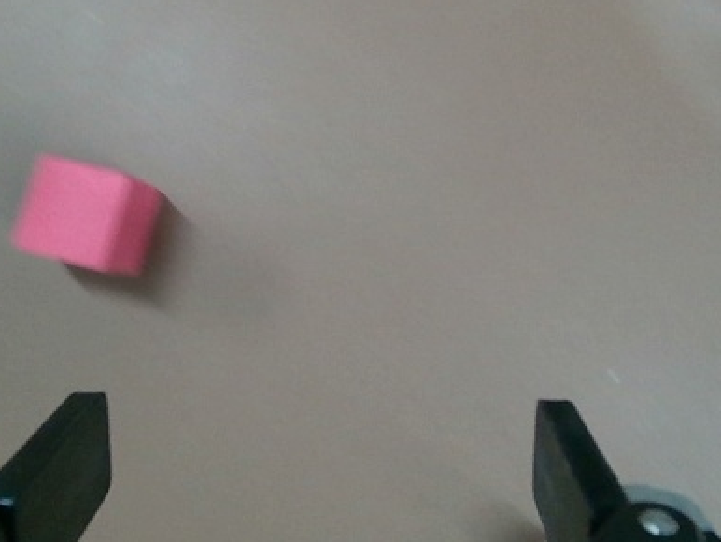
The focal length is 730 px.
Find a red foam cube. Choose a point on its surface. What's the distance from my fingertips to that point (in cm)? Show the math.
Where the fingertips would meet: pixel (322, 438), depth ≈ 16.4 cm
Red foam cube: pixel (86, 213), depth ≈ 43.0 cm
Forward = object depth - fingertip depth = 43.0 - 16.4 = 26.6 cm
Right of the fingertips ≈ -15.7 cm
Down from the fingertips ≈ -3.3 cm
Straight-line distance = sqrt(forward^2 + right^2 + down^2) = sqrt(26.6^2 + (-15.7)^2 + (-3.3)^2) = 31.1 cm
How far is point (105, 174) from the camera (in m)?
0.435
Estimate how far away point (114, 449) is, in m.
0.461
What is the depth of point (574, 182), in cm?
48.2
